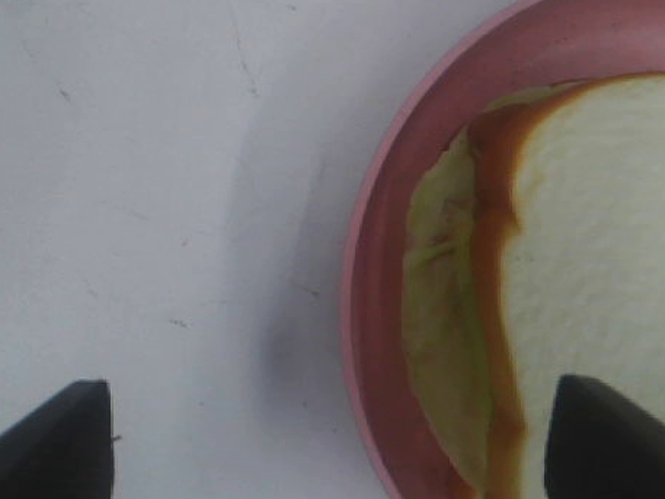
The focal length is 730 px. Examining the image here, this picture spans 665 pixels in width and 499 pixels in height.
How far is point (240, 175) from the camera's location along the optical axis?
0.24 m

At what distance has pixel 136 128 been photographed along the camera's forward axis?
0.23 metres

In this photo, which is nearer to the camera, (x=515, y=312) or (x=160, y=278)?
(x=515, y=312)

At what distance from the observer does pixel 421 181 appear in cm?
22.2

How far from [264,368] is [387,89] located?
0.334ft

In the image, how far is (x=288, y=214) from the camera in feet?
0.79

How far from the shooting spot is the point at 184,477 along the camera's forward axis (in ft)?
0.77

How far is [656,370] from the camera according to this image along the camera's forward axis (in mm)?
200

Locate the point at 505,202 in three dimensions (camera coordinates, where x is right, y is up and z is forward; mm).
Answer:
(47, 13, 199)

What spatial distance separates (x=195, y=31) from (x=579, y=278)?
143 millimetres

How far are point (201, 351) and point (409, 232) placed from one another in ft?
0.25

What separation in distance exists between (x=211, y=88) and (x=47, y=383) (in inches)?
4.23

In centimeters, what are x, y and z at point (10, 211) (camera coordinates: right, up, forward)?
(-10.1, 1.2, 23.0)

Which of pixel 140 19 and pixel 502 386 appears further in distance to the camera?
pixel 140 19

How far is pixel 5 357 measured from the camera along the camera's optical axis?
0.23m

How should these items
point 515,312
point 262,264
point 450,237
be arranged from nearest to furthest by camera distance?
point 515,312 < point 450,237 < point 262,264

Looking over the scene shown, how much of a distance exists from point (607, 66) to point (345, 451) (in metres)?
0.15

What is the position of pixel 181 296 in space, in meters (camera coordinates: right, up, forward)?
(-0.049, -0.015, 0.235)

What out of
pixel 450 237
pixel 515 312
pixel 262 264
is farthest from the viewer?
pixel 262 264

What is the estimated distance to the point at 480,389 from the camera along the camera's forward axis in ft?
0.69

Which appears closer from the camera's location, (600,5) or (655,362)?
(655,362)

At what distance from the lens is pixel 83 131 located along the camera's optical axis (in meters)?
0.23

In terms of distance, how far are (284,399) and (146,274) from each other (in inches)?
2.38
